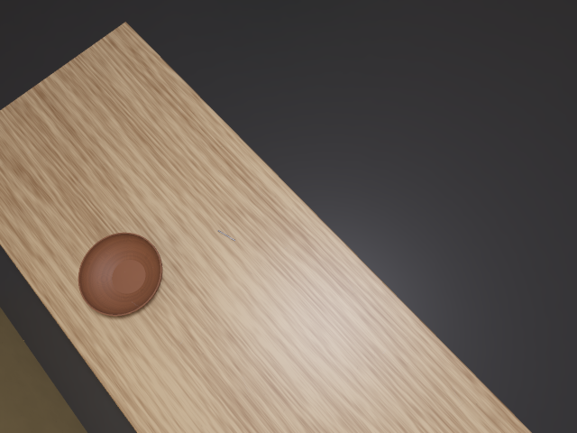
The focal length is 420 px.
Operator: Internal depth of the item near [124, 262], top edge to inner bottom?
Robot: 1.7 inches.
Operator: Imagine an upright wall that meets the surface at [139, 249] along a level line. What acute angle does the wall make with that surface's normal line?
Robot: 33 deg.
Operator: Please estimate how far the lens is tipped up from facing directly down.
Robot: 17 deg.
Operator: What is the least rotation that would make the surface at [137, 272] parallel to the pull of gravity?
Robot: 90 deg.
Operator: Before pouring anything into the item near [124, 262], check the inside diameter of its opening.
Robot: 6.0 inches.
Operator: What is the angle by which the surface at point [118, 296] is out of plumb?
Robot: 66 deg.
